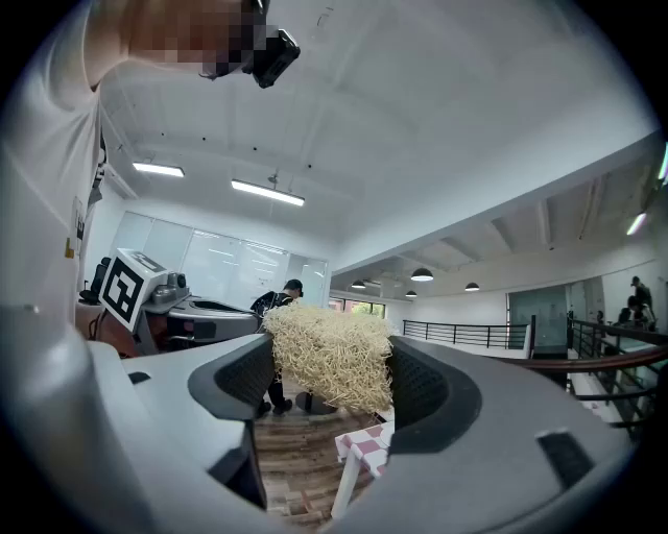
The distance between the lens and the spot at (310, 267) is 3.88 m.
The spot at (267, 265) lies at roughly 3.36 m from the camera.
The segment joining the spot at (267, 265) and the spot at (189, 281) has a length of 1.76 m.
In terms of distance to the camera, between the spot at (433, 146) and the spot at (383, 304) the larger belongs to the spot at (383, 304).
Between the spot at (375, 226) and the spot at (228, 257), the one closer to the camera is the spot at (375, 226).
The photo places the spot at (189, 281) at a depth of 2.67 m.
